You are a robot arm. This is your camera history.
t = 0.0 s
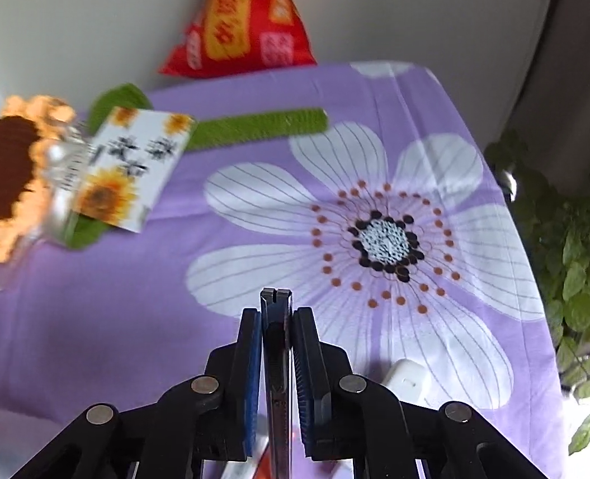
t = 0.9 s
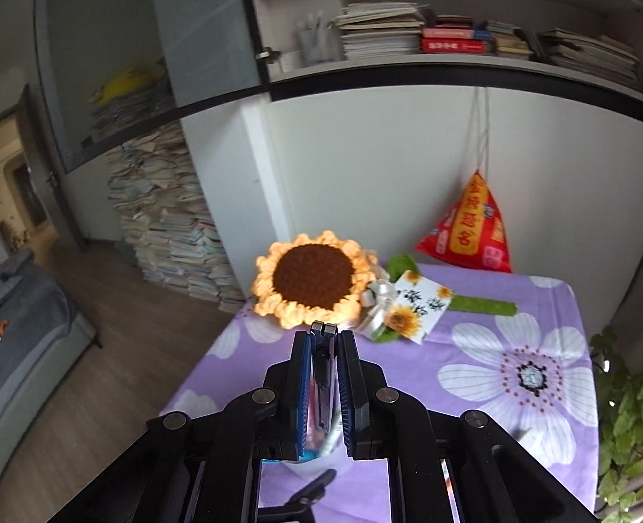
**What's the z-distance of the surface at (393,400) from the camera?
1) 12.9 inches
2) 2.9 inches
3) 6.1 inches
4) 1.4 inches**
2) 2.9 inches

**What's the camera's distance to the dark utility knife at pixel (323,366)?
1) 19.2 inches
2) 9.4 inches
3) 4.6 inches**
3) 4.6 inches

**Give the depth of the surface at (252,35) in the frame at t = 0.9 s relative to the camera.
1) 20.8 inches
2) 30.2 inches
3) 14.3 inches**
1) 20.8 inches

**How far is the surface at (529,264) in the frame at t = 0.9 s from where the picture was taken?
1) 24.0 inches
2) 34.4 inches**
1) 24.0 inches

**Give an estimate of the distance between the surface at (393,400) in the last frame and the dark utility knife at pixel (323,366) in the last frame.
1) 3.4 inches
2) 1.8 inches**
2) 1.8 inches

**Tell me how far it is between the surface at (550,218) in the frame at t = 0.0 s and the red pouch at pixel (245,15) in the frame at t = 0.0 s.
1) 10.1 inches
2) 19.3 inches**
2) 19.3 inches

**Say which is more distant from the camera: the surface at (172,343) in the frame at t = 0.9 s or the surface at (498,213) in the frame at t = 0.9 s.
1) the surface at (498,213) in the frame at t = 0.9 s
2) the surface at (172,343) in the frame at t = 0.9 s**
2) the surface at (172,343) in the frame at t = 0.9 s

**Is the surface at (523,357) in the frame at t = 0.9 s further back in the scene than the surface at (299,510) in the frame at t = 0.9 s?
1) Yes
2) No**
1) Yes

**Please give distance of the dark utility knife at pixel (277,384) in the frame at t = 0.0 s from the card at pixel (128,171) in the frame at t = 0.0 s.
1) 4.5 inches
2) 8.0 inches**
2) 8.0 inches

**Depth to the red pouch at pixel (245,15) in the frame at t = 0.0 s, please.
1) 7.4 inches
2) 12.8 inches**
2) 12.8 inches

